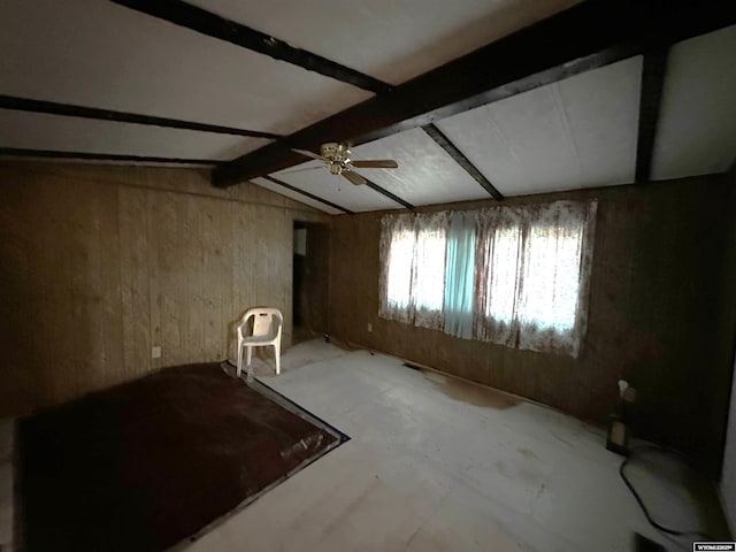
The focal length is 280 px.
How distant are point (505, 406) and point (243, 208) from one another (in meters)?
3.96

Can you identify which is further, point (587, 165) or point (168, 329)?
point (168, 329)

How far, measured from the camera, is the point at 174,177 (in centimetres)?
333

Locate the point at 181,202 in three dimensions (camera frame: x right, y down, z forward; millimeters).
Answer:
(-2248, -878, 3402)

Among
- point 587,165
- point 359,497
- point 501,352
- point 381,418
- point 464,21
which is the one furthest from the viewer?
point 501,352

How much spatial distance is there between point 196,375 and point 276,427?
1.51 meters

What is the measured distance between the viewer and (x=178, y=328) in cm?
345

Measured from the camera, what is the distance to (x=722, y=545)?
1.46m

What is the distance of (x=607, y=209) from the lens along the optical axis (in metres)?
2.49

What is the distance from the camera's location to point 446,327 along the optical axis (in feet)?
11.6

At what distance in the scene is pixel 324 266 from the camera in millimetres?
5211

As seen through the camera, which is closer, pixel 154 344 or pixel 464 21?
pixel 464 21

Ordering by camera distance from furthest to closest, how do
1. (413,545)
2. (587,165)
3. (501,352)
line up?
(501,352)
(587,165)
(413,545)

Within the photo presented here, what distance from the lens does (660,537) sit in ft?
4.99

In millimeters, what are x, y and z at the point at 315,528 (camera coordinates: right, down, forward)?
(-283, 1367, 1531)

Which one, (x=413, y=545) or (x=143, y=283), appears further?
(x=143, y=283)

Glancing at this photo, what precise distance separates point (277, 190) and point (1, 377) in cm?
327

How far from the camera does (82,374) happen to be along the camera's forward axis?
2838 millimetres

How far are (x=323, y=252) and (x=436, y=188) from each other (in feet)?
8.89

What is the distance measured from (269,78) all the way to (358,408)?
8.82ft

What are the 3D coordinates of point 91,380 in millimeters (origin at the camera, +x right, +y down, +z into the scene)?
(-2825, 1063, 2889)

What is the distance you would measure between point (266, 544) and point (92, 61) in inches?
95.3

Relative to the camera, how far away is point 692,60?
1189 millimetres
